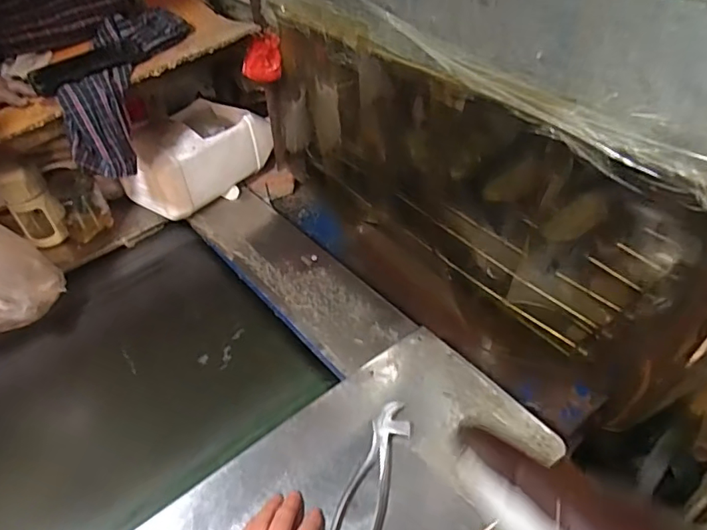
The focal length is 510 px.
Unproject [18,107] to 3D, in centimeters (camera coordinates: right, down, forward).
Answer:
(-46.8, -22.0, 67.5)

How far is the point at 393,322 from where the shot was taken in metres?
0.718

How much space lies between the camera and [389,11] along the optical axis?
616mm

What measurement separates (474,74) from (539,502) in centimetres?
42.0

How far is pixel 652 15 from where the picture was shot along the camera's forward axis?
412mm

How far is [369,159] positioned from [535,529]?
60.6cm

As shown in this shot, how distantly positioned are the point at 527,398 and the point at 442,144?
530 millimetres

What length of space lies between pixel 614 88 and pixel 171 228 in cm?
71.7

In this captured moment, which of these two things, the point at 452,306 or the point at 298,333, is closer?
the point at 298,333

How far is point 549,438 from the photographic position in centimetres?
58.8

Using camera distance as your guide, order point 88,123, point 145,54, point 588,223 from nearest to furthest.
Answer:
point 88,123
point 145,54
point 588,223

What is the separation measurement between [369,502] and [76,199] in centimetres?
68.3

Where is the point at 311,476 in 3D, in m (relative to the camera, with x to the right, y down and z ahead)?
(-0.048, 0.234, 0.562)

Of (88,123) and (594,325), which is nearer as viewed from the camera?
(88,123)

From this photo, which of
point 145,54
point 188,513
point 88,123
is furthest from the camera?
point 145,54

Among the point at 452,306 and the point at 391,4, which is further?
the point at 452,306

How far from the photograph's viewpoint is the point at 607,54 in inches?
17.94

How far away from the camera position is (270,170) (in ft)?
3.346

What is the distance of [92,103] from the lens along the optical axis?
67.1 centimetres

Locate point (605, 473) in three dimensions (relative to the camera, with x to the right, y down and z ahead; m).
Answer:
(0.489, 0.409, 1.048)

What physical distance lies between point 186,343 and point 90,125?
333mm

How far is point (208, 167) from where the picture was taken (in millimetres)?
891

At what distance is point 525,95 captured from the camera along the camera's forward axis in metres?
0.542
